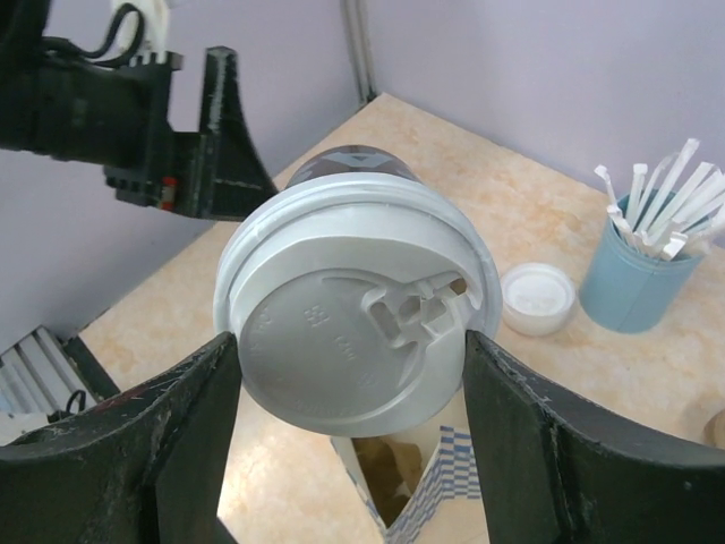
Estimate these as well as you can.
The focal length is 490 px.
Operator: For this image, determine the depth of the loose white lid at (x=535, y=297). A rough figure will do. Say it as you would aloud.
Robot: Twenty-five inches.
Operator: What distance separates the spot at pixel (x=281, y=413) from the camera? A rough figure will do. Say it as you would aloud.
Robot: Six inches.
Operator: If I'm looking through this camera, how far away is the spot at pixel (x=531, y=282)? A rough figure will do. Say it as you would aloud.
Robot: Twenty-five inches.
Operator: How far does the spot at pixel (x=546, y=511) lie from the point of view of this shot? A rough figure will do. Say it as you would aloud.
Robot: Three inches.
Operator: Compute the depth of the spot at pixel (x=48, y=367) in camera coordinates. A rough figure will do. Say it as you would aloud.
Robot: Twenty-eight inches.
Operator: How far from the camera would you say the spot at pixel (x=358, y=372) is? A rough figure will do. Say it as you would aloud.
Robot: Six inches.
Operator: Let me check the distance from the loose white lid at (x=535, y=297) to the spot at pixel (x=531, y=282). A rough figure will do. Say it as you would aloud.
Robot: One inch.
